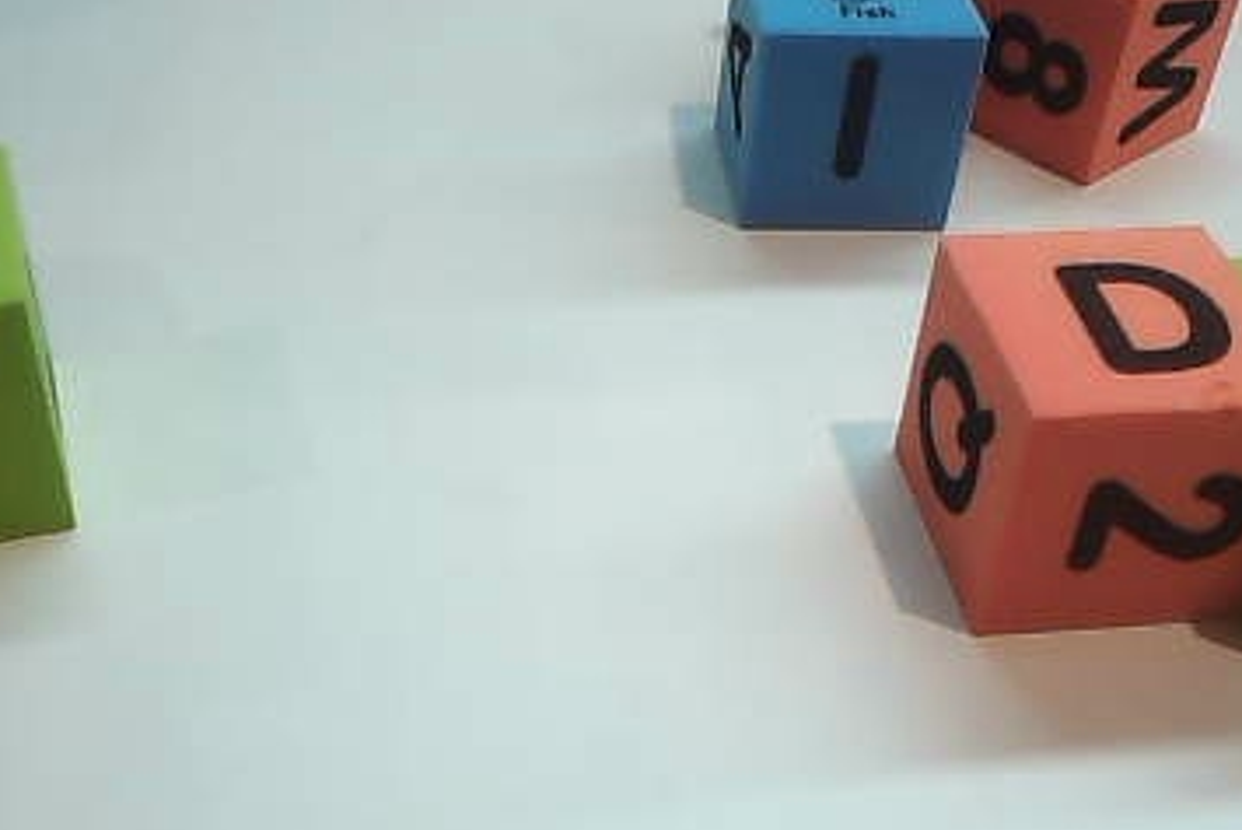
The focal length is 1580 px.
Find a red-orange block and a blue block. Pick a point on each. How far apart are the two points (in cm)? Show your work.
Red-orange block: pixel (1114, 418), depth: about 24.7 cm
Blue block: pixel (858, 40), depth: about 34.4 cm
Difference across the image: about 8.6 cm
Depth difference = 34.4 - 24.7 = 9.7 cm
Distance = sqrt(difference across the image^2 + depth difference^2) = sqrt(8.6^2 + 9.7^2) = 13.0 cm
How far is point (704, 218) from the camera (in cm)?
37.5
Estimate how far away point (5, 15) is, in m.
0.433
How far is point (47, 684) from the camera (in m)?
0.257
